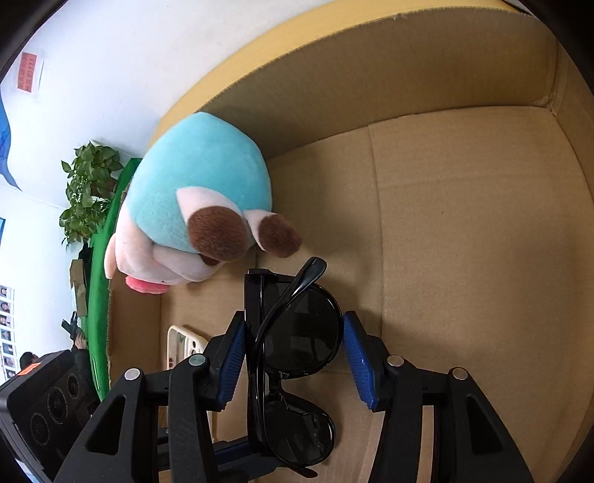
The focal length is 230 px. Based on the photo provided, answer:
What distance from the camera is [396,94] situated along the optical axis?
0.336 ft

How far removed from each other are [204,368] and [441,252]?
0.398ft

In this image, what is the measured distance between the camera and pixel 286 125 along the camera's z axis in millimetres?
139

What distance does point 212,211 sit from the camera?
8.0cm

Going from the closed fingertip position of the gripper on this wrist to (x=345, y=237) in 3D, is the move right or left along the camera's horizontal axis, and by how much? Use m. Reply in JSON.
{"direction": "right", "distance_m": 0.030}

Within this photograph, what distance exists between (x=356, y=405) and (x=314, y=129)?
0.181m

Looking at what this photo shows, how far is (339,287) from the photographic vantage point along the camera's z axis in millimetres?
131

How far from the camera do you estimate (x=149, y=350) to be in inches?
8.65

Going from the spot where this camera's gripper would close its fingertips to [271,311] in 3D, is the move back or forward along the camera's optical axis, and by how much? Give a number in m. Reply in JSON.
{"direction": "back", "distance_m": 0.026}

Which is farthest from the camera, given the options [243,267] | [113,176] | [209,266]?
[113,176]

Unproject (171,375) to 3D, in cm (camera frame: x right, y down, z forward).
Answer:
(-4.2, 4.1, 6.3)

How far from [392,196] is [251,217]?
0.268 feet

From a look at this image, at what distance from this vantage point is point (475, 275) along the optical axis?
8.8cm

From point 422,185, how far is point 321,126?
7.9 cm

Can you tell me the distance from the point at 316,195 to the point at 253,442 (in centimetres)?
16.0

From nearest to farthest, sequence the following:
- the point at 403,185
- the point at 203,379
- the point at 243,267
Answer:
the point at 203,379 → the point at 403,185 → the point at 243,267

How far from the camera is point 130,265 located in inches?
5.07

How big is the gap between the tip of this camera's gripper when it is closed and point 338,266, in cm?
4.0

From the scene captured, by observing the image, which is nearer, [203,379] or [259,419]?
[203,379]

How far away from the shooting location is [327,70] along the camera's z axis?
0.302ft

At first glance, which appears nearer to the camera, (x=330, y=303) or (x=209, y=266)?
(x=330, y=303)

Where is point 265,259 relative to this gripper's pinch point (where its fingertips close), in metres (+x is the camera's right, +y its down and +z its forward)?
(-0.021, -0.034, 0.036)

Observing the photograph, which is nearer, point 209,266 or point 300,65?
point 300,65

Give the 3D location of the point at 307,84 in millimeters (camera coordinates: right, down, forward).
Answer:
(8, -98, 104)

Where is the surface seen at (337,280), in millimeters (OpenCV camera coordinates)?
(26, 14, 132)

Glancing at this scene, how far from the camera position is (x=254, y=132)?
0.145 metres

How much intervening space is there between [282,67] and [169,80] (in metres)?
0.693
